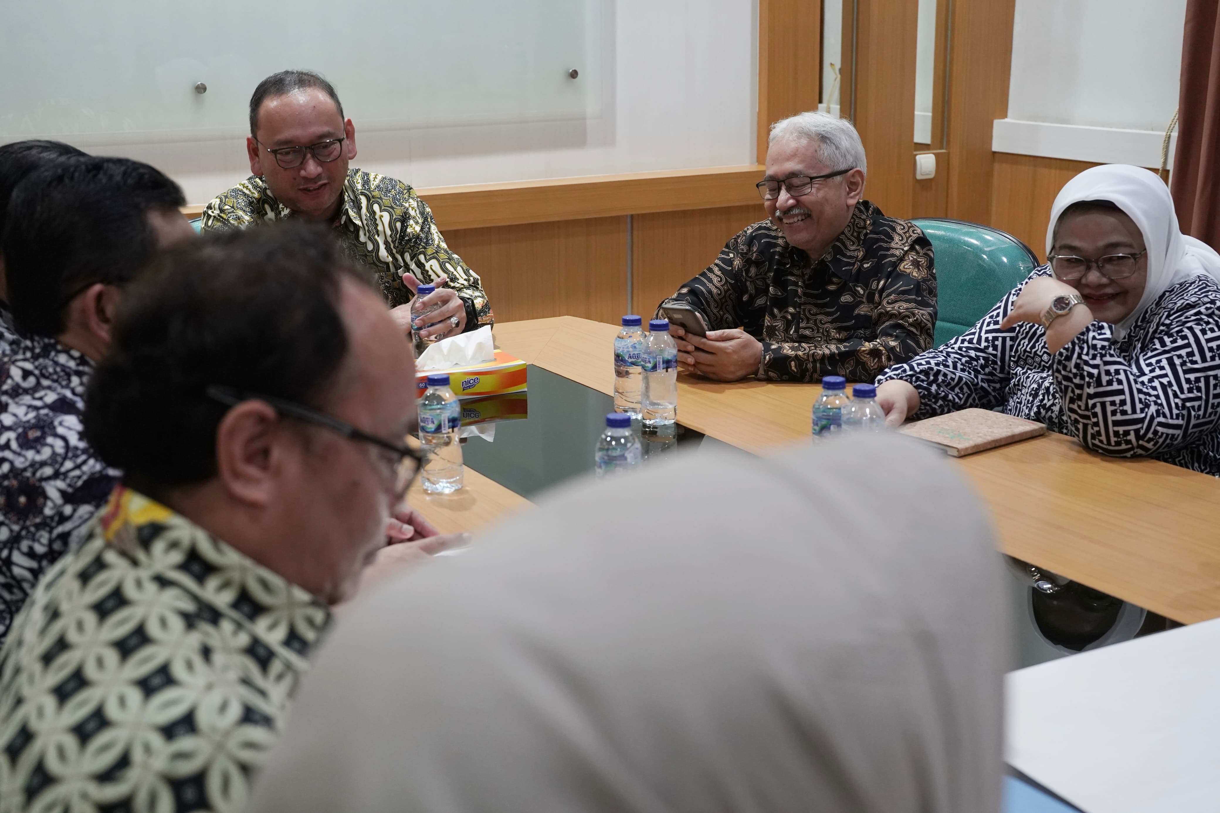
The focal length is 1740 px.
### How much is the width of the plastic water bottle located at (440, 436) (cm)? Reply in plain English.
The plastic water bottle located at (440, 436) is roughly 5.0 centimetres across.

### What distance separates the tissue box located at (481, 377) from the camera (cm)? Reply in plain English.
From the lens, the tissue box located at (481, 377) is about 269.3 centimetres away.

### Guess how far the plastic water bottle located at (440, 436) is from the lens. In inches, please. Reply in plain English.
The plastic water bottle located at (440, 436) has a depth from the camera of 93.6 inches.

